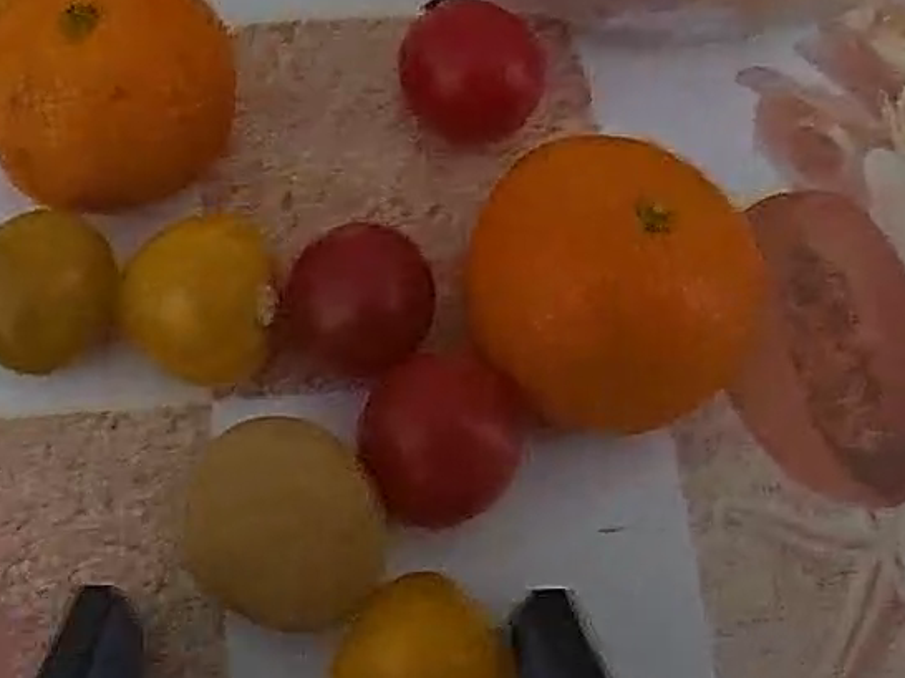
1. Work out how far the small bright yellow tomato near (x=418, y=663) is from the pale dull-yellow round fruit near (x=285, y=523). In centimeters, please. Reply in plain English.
A string stretched from the small bright yellow tomato near (x=418, y=663) to the pale dull-yellow round fruit near (x=285, y=523) would measure 2.2 centimeters.
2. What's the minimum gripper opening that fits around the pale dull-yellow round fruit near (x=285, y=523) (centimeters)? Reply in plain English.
From the image, the width of the pale dull-yellow round fruit near (x=285, y=523) is estimated at 2.3 centimeters.
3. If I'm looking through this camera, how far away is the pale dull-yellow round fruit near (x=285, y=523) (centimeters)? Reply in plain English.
From the lens, the pale dull-yellow round fruit near (x=285, y=523) is about 11.3 centimeters away.
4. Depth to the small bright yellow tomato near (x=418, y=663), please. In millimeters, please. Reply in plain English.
Measured from the camera, the small bright yellow tomato near (x=418, y=663) is 109 millimeters away.
